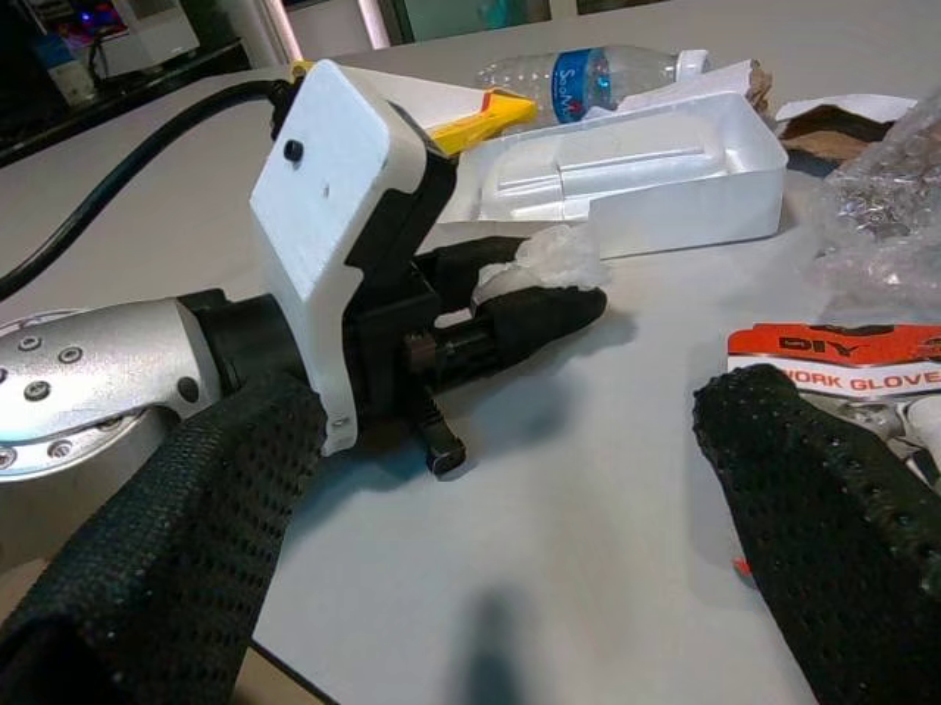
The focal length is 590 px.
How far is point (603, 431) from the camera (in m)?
0.188
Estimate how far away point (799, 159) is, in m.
0.285
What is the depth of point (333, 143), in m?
0.140
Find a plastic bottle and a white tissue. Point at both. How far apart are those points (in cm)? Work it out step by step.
Plastic bottle: at (569, 81), depth ≈ 37.4 cm
White tissue: at (560, 256), depth ≈ 20.7 cm
Offset in the image plane ≈ 14.0 cm
Depth offset = 37.4 - 20.7 = 16.7 cm
Straight-line distance = √(offset in the image plane² + depth offset²) = √(14.0² + 16.7²) = 21.8 cm
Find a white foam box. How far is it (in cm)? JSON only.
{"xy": [687, 172], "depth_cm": 25.7}
